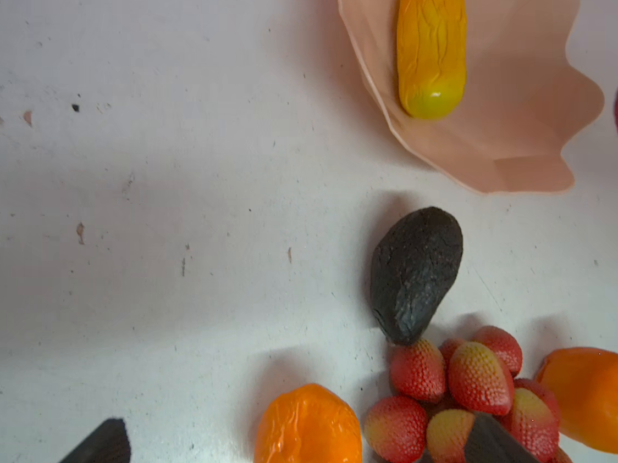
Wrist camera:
1. Which image direction, right or left, takes a centred tool away from the dark avocado?
Options: right | left
left
2. If the image were cropped to keep only x >= width / 2, would the dark avocado be cut out?
Options: yes | no
no
3. If this photo were rotated 180 degrees, would the yellow-orange gourd-shaped fruit located at x=429, y=39 end up left of centre?
Options: yes | no
yes
4. Treating the picture as a map oriented with south at the top, which is further south: the strawberry located at x=396, y=419 or the dark avocado?
Options: the strawberry | the dark avocado
the dark avocado
